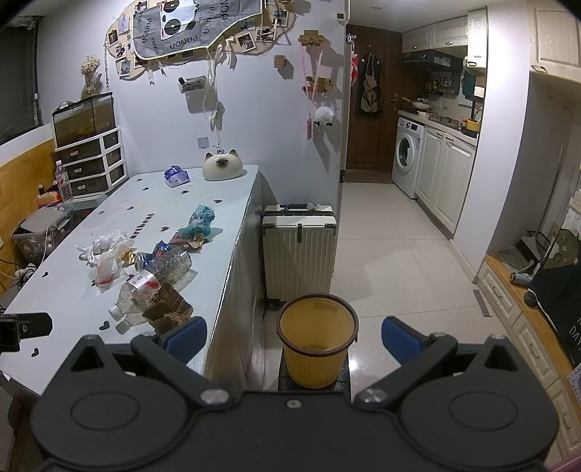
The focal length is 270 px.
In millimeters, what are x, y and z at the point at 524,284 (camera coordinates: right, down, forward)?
(1386, 198, 1191)

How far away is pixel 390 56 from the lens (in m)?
2.52

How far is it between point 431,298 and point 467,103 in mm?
2108

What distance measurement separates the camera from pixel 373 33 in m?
2.35

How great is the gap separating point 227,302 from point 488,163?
5.941ft

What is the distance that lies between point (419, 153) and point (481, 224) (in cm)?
118.7

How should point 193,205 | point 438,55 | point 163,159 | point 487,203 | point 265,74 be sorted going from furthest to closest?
1. point 438,55
2. point 487,203
3. point 163,159
4. point 265,74
5. point 193,205

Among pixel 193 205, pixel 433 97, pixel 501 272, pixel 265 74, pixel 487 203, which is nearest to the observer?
pixel 193 205

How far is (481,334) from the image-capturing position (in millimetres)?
1282

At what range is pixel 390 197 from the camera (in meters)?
2.80

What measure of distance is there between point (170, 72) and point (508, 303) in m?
2.25

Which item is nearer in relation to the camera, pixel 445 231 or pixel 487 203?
pixel 487 203

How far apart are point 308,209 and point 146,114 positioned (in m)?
0.97

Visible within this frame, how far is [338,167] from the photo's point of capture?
1.28 metres

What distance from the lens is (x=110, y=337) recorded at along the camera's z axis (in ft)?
1.41

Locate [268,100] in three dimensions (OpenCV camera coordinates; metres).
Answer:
(-0.124, -0.689, 1.085)

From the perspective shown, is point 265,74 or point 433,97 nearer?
point 265,74

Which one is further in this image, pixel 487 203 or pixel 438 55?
pixel 438 55

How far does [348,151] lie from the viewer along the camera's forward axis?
3291 mm

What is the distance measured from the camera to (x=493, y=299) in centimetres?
142.0

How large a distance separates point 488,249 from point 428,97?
92.61 inches

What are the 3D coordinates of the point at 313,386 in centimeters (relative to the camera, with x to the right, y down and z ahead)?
(6.2, 46.7, 85.7)

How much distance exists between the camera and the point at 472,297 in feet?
5.04
